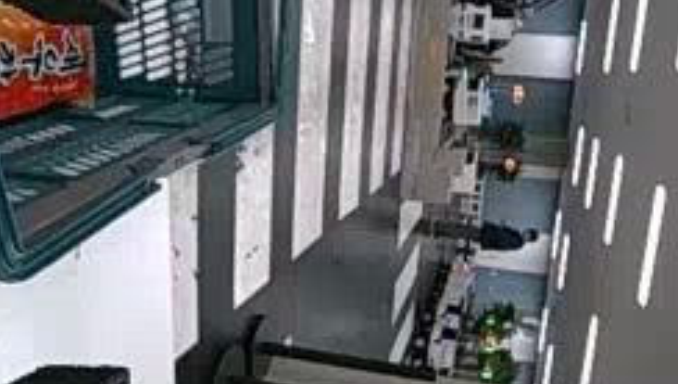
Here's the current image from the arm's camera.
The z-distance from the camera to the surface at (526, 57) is 495 in.
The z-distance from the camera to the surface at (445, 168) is 273 in.
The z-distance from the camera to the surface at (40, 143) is 15 in.
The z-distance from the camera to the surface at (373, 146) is 200 in.
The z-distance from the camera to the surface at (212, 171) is 92 in.
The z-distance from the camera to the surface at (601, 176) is 361 in.
